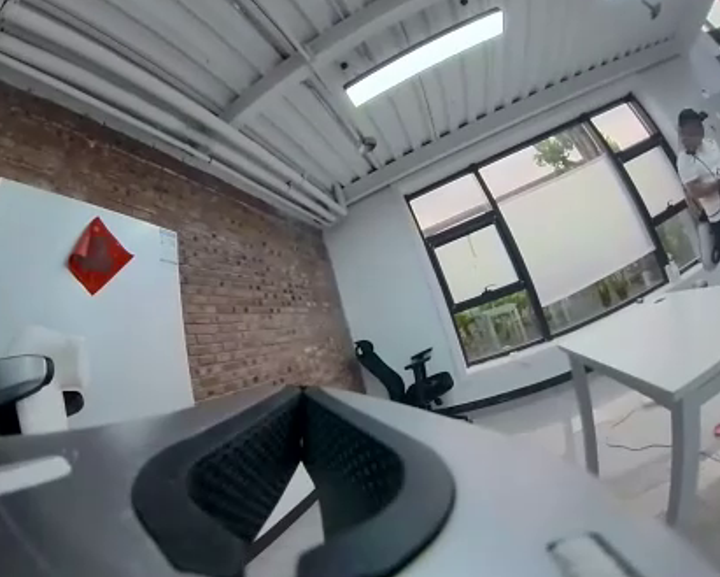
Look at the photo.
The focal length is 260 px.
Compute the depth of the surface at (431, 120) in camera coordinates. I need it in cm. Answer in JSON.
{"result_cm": 236.8}
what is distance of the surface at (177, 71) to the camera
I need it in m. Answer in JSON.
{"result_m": 1.057}
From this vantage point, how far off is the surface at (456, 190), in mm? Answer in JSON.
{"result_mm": 3028}
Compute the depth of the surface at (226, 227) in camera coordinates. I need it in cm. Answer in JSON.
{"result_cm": 169.9}
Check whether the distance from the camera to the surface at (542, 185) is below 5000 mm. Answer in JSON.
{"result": true}
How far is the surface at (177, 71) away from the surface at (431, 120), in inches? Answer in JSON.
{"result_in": 90.8}
